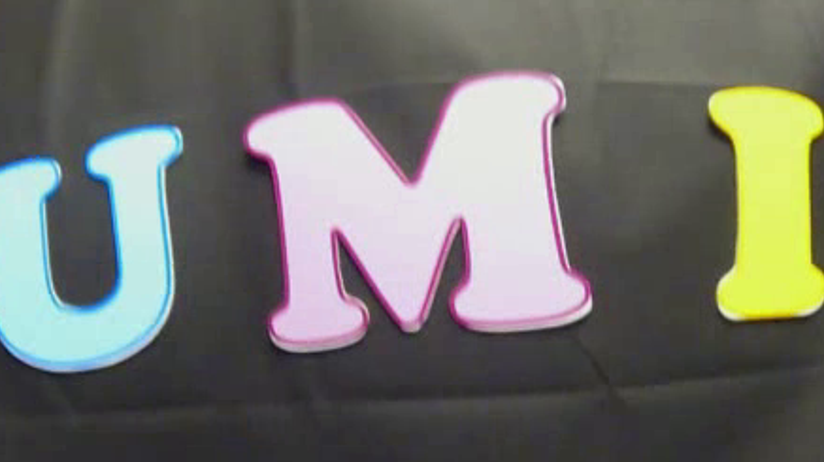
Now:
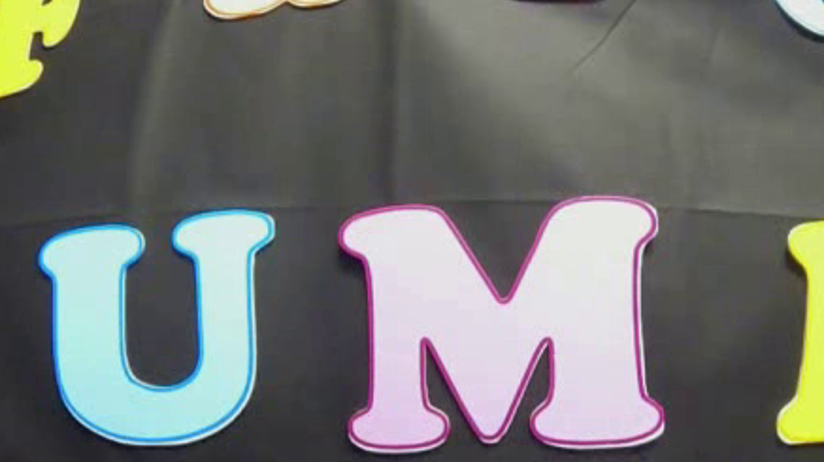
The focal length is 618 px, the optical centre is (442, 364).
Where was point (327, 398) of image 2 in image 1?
[245, 300]
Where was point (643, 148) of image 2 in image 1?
[550, 30]
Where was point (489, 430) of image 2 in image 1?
[409, 317]
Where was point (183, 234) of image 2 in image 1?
[96, 159]
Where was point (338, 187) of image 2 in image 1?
[241, 94]
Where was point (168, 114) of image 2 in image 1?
[78, 50]
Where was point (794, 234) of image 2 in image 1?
[715, 101]
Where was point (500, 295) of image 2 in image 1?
[407, 177]
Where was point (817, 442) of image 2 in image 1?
[765, 317]
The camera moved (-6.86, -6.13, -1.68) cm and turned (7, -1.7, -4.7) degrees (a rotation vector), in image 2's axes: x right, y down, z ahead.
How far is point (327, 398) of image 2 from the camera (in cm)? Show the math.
Same point in image 1: (245, 300)
Lens distortion: too large to triangulate
Estimated depth ≈ 71.6 cm
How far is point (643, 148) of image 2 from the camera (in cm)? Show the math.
Same point in image 1: (550, 30)
Lens distortion: too large to triangulate
Estimated depth ≈ 68.4 cm
